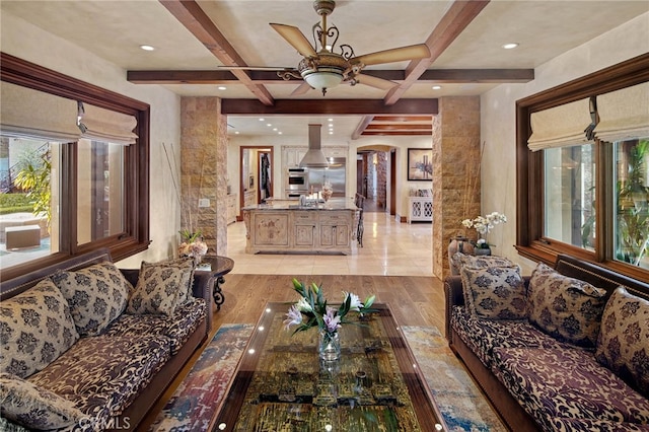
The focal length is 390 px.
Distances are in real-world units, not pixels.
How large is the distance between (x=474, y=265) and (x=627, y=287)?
996mm

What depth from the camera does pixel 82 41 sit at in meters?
3.16

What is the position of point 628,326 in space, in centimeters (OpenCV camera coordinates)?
(158, 57, 201)

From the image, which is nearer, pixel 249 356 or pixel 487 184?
pixel 249 356

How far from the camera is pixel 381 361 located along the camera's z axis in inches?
85.8

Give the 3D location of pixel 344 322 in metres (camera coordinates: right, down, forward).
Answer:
(0.11, 0.61, 2.21)

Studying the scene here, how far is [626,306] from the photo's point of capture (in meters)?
2.10

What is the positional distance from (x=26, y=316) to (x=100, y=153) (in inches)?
91.8

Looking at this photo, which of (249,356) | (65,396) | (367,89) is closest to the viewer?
(65,396)

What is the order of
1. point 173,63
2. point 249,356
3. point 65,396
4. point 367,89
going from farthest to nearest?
1. point 367,89
2. point 173,63
3. point 249,356
4. point 65,396

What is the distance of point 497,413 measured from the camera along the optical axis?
2.35 m

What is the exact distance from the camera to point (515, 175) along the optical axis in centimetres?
438

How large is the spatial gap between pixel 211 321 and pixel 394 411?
2308 mm

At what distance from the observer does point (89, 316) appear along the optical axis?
2.50 meters

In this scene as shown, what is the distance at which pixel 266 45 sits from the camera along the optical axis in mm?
3314

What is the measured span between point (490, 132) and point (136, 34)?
4.12m

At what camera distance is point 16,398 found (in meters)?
1.38

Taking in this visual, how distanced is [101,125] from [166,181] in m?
1.48

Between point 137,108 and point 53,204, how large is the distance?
1.50 m

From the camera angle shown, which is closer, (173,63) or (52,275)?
(52,275)

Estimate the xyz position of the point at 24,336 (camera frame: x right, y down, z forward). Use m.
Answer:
(-1.56, 0.62, 2.01)

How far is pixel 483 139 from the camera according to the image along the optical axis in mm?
5195
